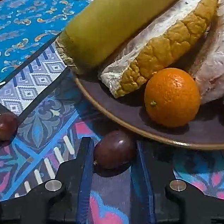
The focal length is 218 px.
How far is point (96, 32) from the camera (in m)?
0.132
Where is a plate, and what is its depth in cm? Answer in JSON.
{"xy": [206, 133], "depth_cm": 11.9}
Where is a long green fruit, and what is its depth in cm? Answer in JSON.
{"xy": [133, 7], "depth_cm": 12.8}
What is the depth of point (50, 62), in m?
0.193
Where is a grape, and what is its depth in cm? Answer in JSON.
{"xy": [113, 149], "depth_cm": 11.3}
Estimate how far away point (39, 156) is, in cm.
13.0
